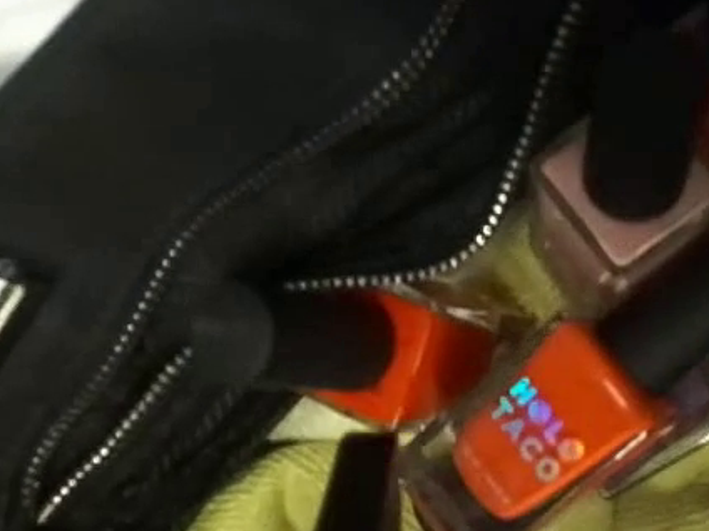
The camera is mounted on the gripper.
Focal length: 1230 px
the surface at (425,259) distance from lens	20 cm
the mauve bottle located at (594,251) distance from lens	20 cm
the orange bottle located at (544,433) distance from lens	19 cm
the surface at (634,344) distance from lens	19 cm
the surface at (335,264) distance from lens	20 cm
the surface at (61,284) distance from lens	19 cm
